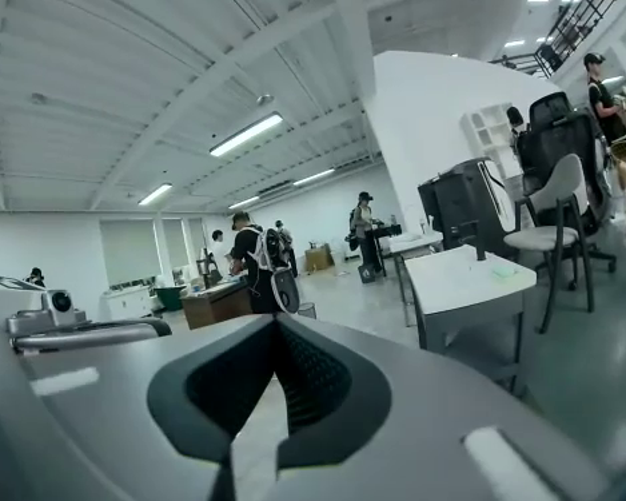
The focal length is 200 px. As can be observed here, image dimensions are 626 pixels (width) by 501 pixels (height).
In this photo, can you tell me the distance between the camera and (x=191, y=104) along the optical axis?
1479 millimetres

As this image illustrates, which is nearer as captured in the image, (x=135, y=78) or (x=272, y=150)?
(x=135, y=78)

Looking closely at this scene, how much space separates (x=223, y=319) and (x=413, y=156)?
10.338 ft

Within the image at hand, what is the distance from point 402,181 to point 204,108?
2.582 m

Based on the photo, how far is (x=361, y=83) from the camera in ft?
6.036

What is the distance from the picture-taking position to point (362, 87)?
186.6 cm

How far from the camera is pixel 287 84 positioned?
178.2 cm

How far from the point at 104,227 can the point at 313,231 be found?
15.785ft

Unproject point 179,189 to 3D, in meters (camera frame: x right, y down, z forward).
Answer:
(-2.814, -1.239, 3.514)

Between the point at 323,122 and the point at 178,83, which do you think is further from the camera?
the point at 323,122

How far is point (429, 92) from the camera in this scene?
2.557 m

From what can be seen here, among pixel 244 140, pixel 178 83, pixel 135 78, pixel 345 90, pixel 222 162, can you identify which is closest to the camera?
pixel 135 78

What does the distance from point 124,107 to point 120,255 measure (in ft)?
11.502

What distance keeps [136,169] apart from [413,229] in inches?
163.08

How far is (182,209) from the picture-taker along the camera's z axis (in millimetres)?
3885

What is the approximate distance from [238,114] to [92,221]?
151.06 inches

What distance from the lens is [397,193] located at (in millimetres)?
2446

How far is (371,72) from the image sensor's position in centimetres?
160.9

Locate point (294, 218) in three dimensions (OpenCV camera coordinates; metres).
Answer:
(-0.453, -0.788, 4.900)

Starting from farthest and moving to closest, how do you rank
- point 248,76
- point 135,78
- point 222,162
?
point 222,162 → point 248,76 → point 135,78

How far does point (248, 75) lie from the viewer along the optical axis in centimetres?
148.2

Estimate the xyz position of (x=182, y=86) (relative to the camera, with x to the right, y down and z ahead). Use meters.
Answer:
(-1.250, -1.594, 1.289)

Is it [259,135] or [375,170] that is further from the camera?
[375,170]
